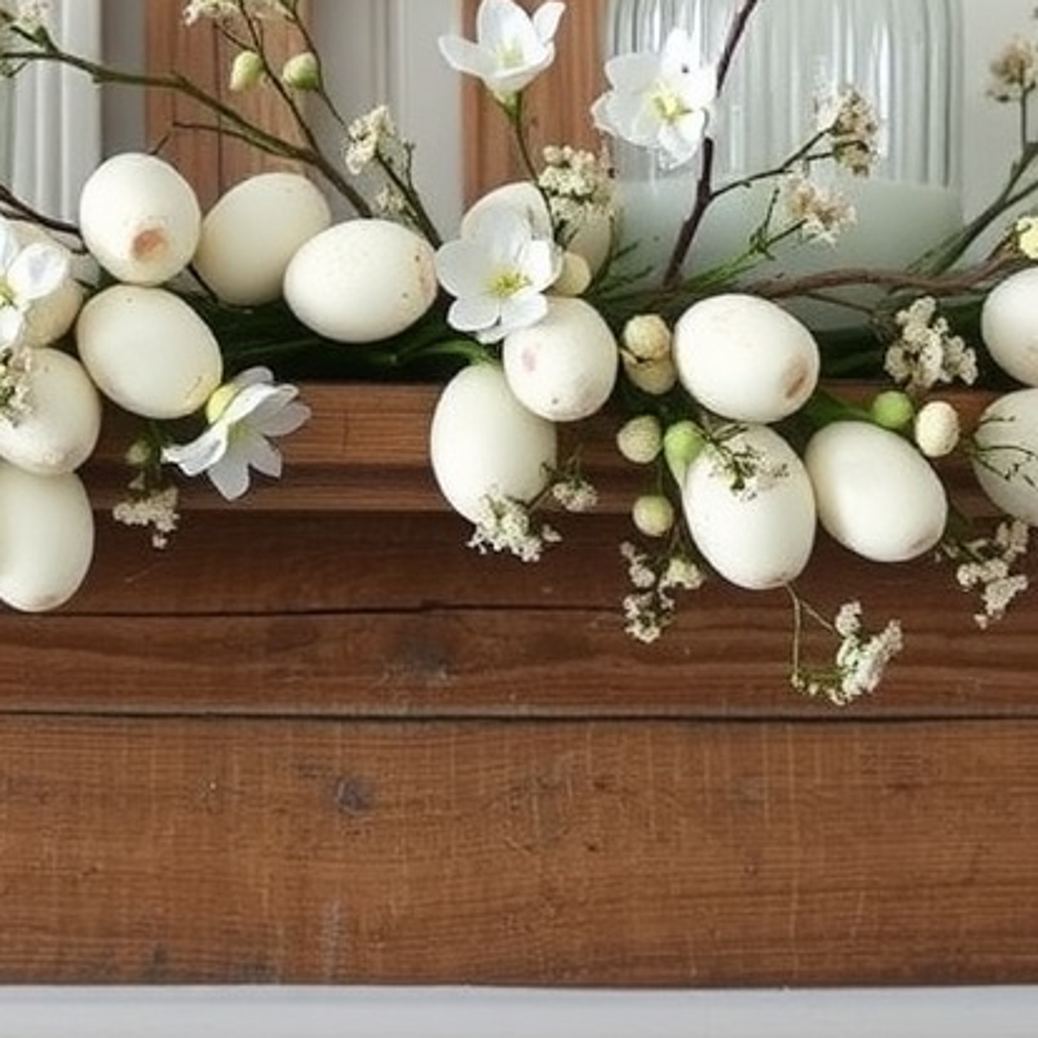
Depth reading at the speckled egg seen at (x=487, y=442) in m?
About 1.25 m.

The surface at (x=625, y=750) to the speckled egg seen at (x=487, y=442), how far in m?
About 0.20 m.

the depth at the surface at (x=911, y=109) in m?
About 1.40 m.

